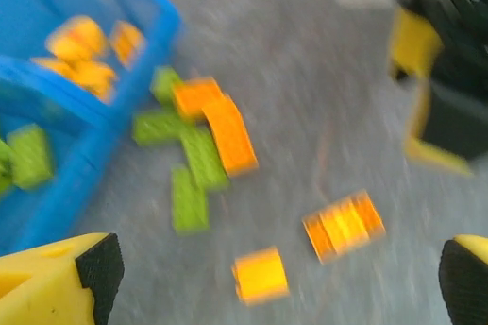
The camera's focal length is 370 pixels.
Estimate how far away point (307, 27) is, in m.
0.463
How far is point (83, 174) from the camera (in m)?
0.350
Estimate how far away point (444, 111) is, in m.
0.184
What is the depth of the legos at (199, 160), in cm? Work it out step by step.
True size ~ 3.0 cm
Edge pixels: (189, 164), (218, 154)
Size in pixels = sqrt((218 - 189)**2 + (164 - 154)**2) = 31 px
Depth = focal length * true size / size in pixels = 370 * 3.0 / 31 = 35.8 cm
